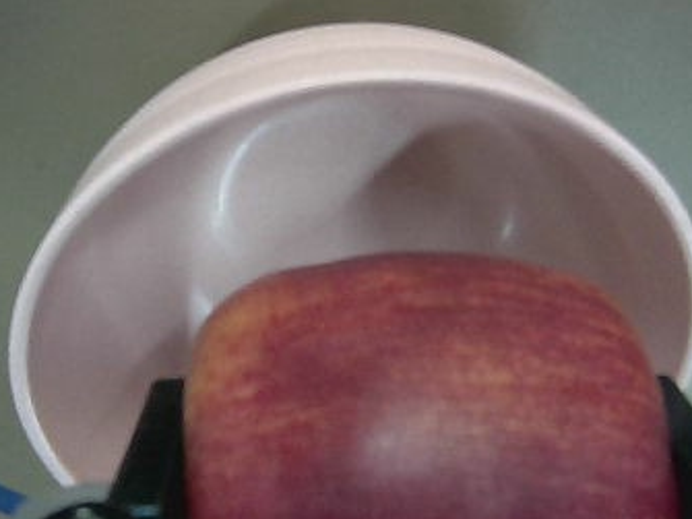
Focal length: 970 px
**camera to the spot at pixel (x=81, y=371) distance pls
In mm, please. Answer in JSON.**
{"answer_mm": 183}

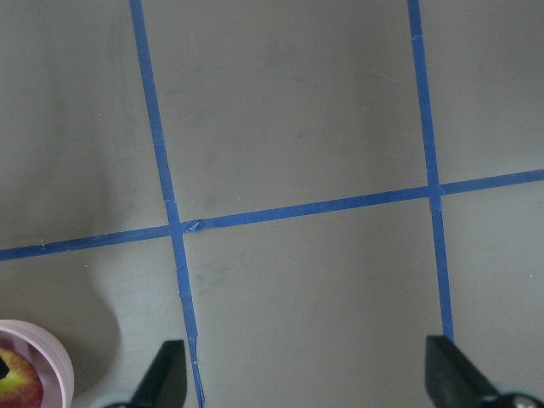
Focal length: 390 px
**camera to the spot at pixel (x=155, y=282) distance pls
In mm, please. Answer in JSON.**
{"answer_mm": 355}

